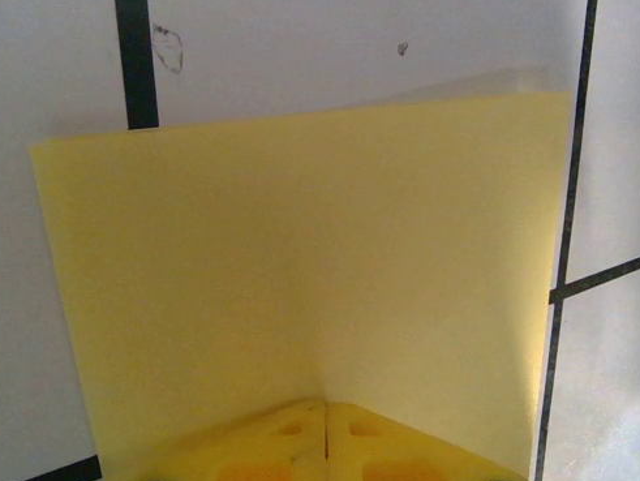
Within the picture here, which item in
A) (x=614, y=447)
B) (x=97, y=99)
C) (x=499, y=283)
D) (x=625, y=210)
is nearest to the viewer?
(x=97, y=99)

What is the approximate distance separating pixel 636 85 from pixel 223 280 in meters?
0.118

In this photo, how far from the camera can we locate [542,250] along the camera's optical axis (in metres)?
0.121

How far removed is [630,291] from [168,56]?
0.483 feet

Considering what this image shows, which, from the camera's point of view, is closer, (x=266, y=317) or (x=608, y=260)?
(x=266, y=317)

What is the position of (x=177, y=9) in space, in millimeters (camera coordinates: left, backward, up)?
(18, -65, 29)

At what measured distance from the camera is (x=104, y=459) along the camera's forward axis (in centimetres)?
7.2

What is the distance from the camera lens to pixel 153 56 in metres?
0.064

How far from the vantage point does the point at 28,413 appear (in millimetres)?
65

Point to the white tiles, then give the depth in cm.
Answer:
(275, 42), 7.3 cm

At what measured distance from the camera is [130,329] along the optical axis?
70mm

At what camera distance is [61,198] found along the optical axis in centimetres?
6.1

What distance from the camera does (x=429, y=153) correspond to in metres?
0.093

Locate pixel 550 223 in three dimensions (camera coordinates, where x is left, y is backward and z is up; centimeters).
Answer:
(-5.4, -12.0, 0.4)

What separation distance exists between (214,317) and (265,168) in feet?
0.076

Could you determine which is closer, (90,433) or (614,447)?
(90,433)

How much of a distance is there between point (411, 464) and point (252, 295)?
1.31 inches

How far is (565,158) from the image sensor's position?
119mm
